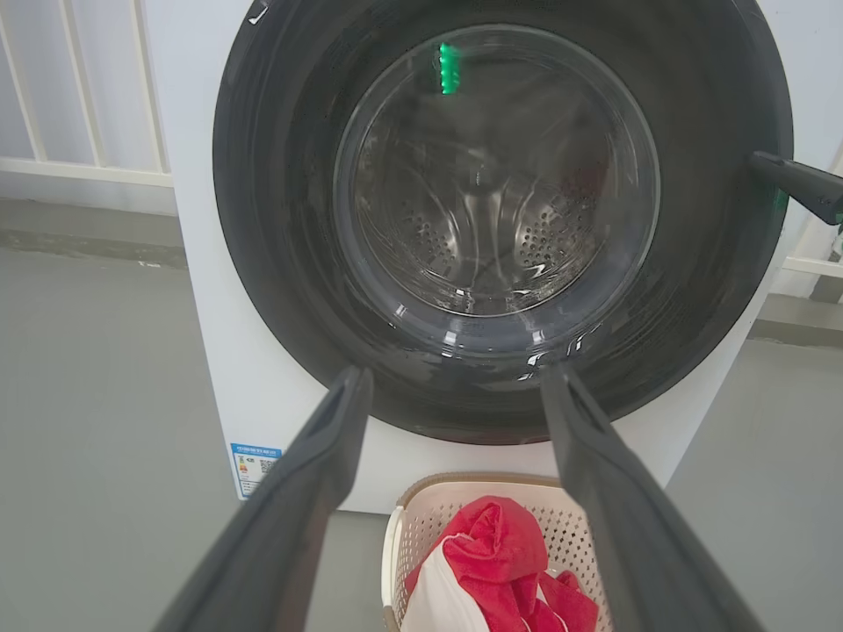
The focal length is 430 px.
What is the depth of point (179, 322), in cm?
103.2
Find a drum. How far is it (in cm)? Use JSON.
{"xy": [490, 228], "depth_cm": 45.5}
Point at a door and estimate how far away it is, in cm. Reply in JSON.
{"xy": [279, 219], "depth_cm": 38.4}
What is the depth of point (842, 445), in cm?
94.6
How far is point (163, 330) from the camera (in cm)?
100.1
